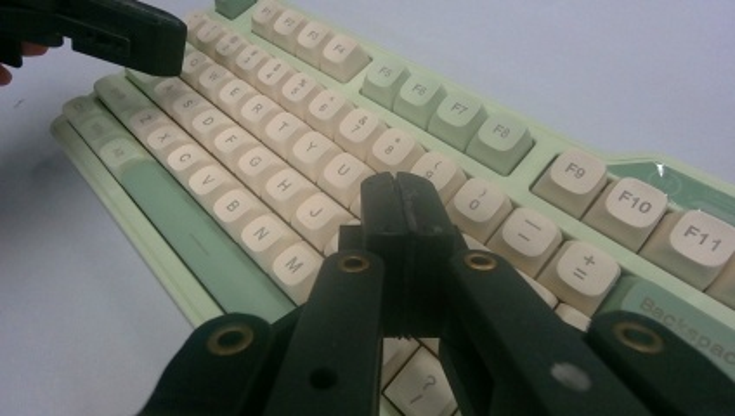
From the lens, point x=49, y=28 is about 0.15 m away.
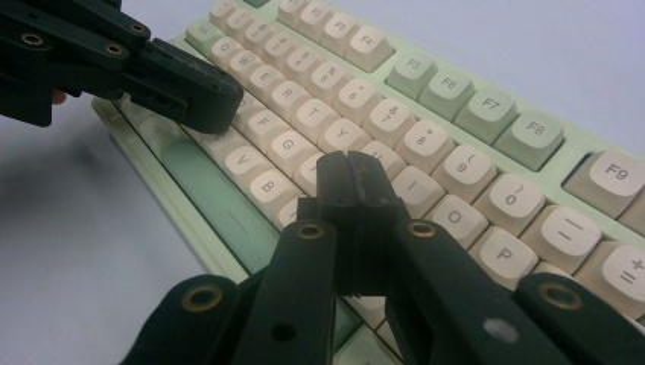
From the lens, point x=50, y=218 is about 0.18 m away.
